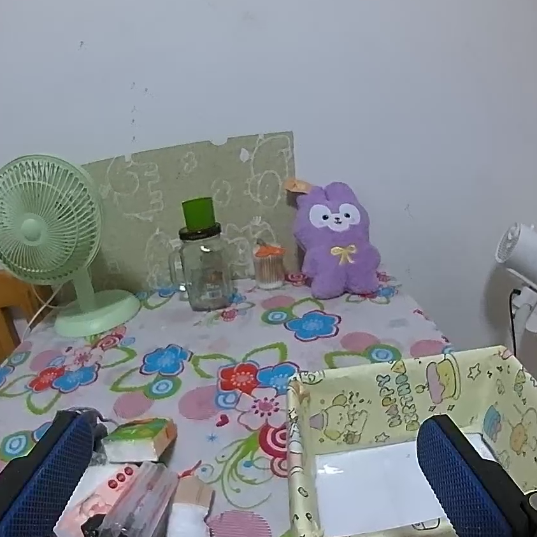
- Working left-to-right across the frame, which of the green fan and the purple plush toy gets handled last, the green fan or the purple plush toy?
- The purple plush toy.
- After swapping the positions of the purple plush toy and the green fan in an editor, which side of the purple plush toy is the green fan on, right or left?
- Right.
